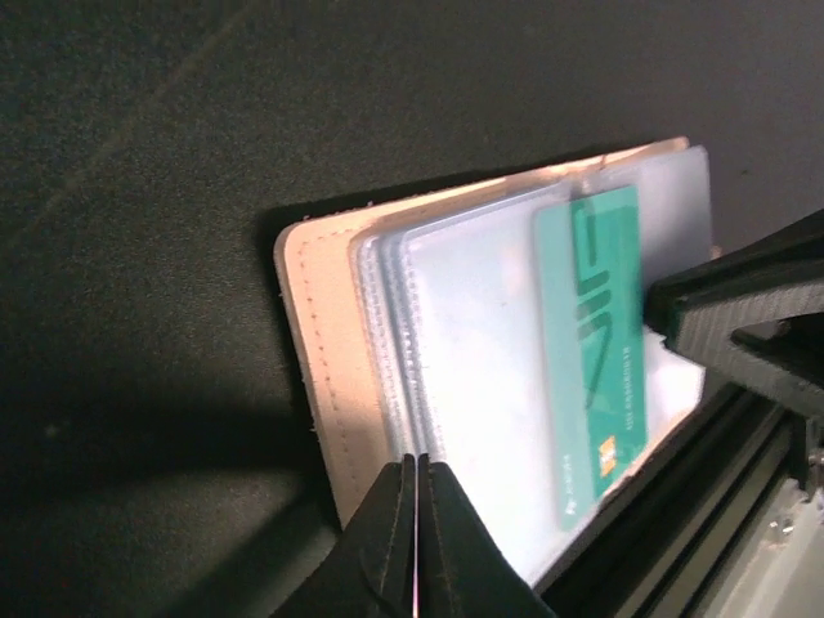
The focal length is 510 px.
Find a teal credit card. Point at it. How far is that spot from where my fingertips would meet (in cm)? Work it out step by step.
Where the fingertips would meet: pixel (416, 488), depth: about 9.6 cm
Teal credit card: pixel (587, 243), depth: about 12.8 cm
Ahead = object depth - fingertip depth = 12.8 - 9.6 = 3.2 cm
Right of the fingertips: about 4.4 cm
Down from the fingertips: about -5.1 cm
Straight-line distance = sqrt(ahead^2 + right^2 + down^2) = sqrt(3.2^2 + 4.4^2 + (-5.1)^2) = 7.5 cm
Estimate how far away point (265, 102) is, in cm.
8.3
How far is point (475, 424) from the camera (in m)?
0.11
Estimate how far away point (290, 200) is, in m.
0.09
